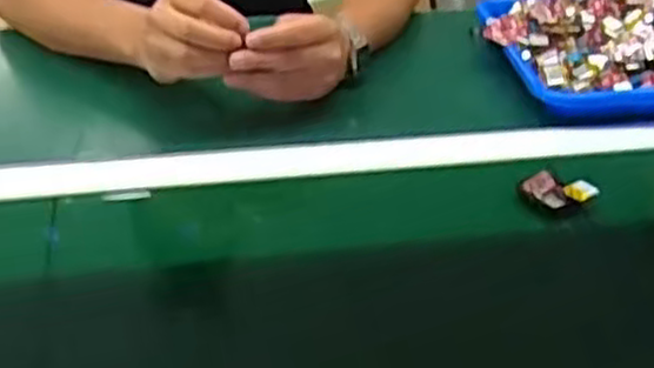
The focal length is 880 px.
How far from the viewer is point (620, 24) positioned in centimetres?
88.2

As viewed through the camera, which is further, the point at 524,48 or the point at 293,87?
the point at 524,48

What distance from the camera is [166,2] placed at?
0.73 metres

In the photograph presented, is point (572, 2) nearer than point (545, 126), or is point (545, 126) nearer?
point (545, 126)

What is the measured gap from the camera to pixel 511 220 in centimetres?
69.2

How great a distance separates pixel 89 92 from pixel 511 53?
0.42 meters

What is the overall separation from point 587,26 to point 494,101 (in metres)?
0.13

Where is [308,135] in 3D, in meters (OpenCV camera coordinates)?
(-0.018, -0.047, 0.858)

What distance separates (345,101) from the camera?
858mm

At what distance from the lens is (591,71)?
33.31 inches

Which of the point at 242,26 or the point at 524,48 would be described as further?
the point at 524,48

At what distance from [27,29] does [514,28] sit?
49.0 cm

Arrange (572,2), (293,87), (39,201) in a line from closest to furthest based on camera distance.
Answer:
(39,201) → (293,87) → (572,2)

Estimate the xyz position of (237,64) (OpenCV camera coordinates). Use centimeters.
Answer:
(-7.4, -9.8, 72.0)

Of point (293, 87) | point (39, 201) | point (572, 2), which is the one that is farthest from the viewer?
point (572, 2)

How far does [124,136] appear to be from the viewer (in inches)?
33.48

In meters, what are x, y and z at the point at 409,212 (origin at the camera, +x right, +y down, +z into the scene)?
(0.067, 0.023, 0.716)

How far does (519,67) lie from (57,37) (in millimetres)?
451

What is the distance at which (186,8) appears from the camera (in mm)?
718

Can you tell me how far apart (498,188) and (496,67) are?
21.2 centimetres

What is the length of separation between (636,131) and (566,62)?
0.307 ft

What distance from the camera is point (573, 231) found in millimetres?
680

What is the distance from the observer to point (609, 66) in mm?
848
